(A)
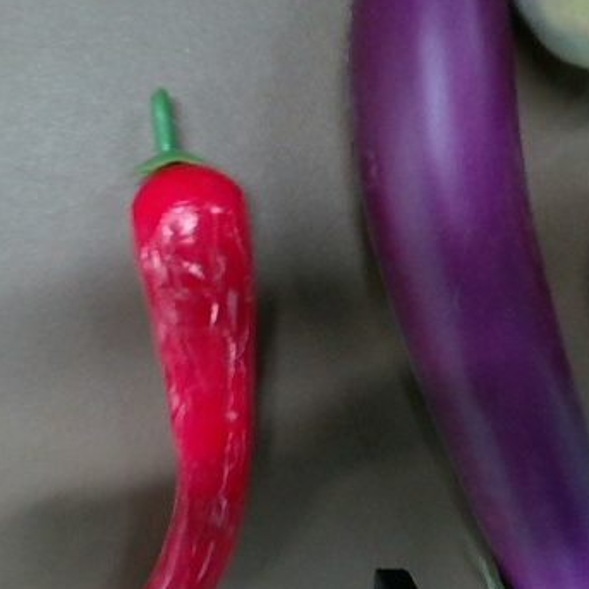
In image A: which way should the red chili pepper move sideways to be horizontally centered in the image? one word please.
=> Right.
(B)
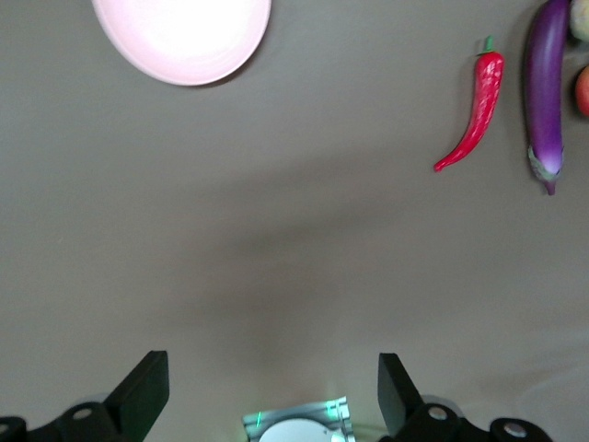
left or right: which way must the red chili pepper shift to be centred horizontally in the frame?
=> Left.
